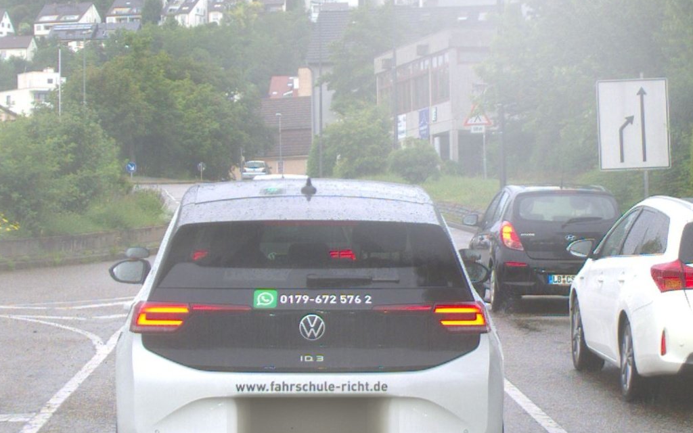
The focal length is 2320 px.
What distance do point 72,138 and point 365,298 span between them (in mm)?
28613

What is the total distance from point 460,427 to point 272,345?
864 mm

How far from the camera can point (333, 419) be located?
382 inches

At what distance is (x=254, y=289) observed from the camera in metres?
9.89

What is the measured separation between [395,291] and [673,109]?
104ft

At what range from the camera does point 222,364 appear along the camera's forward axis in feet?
31.7

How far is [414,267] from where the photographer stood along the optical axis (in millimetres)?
9863

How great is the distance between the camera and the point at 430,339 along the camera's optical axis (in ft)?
32.3

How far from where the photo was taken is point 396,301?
9.87 meters

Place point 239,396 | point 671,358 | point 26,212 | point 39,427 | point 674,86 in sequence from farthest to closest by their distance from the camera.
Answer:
point 674,86 > point 26,212 > point 671,358 > point 39,427 > point 239,396

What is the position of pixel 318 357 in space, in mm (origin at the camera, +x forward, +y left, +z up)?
(9702, 117, -586)

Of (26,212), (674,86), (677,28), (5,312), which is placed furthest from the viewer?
(677,28)

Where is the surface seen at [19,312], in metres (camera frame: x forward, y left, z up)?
(26.04, 3.67, -1.07)

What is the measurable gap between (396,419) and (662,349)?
251 inches

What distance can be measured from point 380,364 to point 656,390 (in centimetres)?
668

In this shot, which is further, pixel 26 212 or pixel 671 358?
pixel 26 212

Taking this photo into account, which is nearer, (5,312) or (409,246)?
(409,246)

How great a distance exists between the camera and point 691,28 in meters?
44.5

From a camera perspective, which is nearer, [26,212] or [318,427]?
[318,427]

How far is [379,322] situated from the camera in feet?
31.9

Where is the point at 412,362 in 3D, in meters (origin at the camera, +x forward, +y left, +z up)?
(9.79, -0.28, -0.61)

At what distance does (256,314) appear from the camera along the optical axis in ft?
32.2

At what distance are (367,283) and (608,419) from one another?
5.93m
